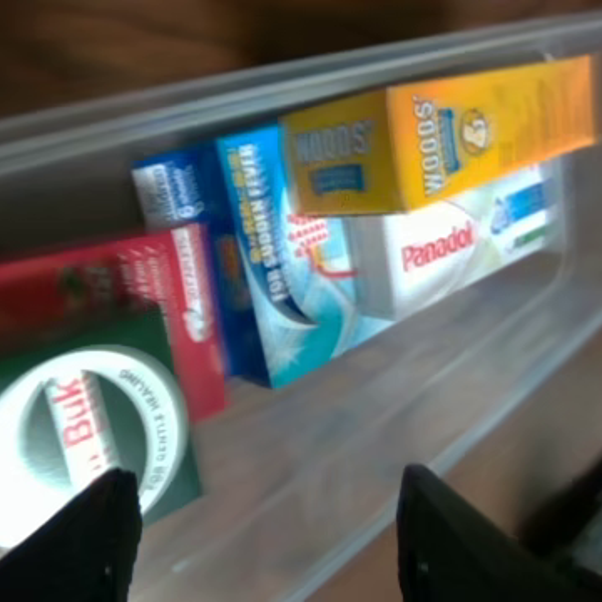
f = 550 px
Depth-wise, along the approach, the yellow box at x=402, y=144 lies in front of the fingers by 10.7 cm.
The lateral move that lines the hand up with the yellow box at x=402, y=144 is 4.8 cm to the right.
